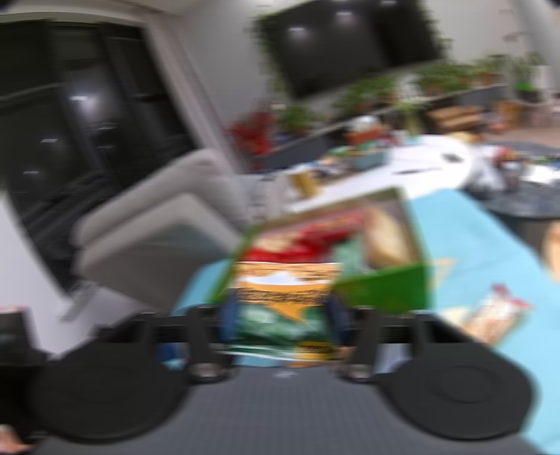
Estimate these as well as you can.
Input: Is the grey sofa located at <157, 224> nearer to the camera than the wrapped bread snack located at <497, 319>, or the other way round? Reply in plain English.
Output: It looks like the wrapped bread snack is nearer.
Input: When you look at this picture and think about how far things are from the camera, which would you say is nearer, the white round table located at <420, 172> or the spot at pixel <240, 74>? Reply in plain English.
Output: That's the white round table located at <420, 172>.
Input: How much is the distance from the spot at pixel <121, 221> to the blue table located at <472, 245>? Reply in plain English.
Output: roughly 76.2 centimeters
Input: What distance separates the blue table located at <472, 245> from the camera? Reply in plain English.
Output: The blue table located at <472, 245> sits about 28.7 centimeters away.
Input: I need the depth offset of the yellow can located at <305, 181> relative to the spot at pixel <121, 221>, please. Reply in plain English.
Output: The yellow can located at <305, 181> is 31.3 centimeters farther back.
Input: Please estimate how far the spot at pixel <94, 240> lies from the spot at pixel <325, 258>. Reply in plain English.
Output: Best guess: 68.6 centimeters.
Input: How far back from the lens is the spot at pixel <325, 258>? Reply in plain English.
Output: About 35.6 centimeters from the camera.
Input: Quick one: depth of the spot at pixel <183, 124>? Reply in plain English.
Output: Estimated at 217.7 centimeters.
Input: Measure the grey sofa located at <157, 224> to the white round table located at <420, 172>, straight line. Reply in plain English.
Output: They're about 77.4 centimeters apart.
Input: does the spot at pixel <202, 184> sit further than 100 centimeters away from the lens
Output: No.
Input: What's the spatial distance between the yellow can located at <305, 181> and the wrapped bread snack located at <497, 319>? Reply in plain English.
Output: About 79.8 centimeters.
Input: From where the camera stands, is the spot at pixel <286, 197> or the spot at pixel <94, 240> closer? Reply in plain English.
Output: That's the spot at pixel <94, 240>.
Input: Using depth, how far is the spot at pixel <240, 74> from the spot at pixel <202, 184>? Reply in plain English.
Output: Straight line: 214.0 centimeters.
